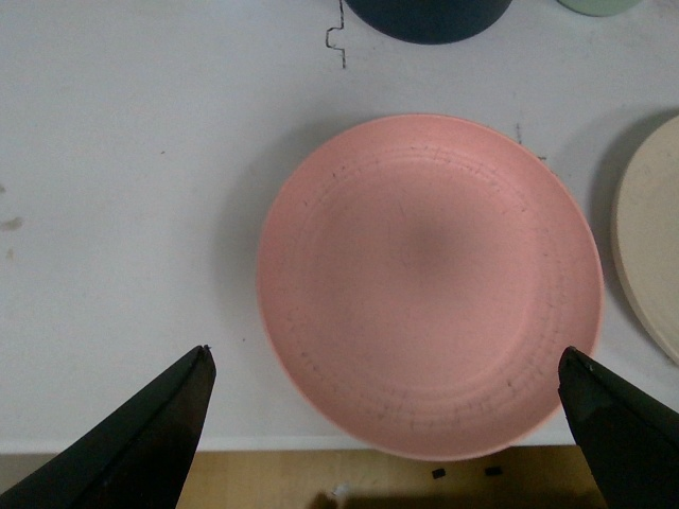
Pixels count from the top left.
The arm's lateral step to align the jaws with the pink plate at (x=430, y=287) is 5.5 centimetres right.
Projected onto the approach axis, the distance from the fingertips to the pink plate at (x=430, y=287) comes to 16.9 centimetres.
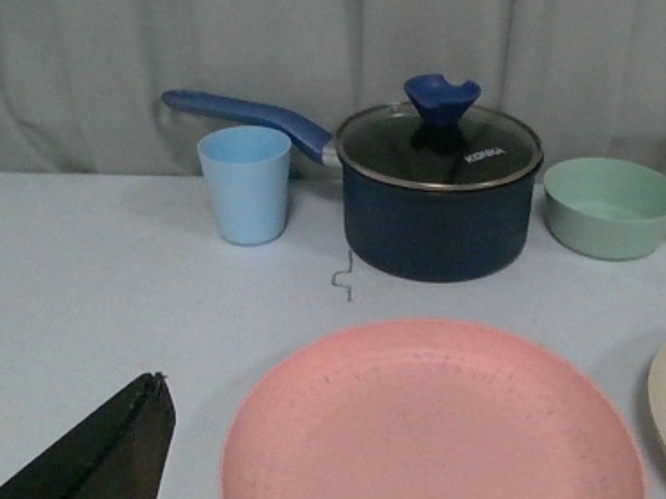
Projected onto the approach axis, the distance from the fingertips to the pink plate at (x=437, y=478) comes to 20.7 centimetres.
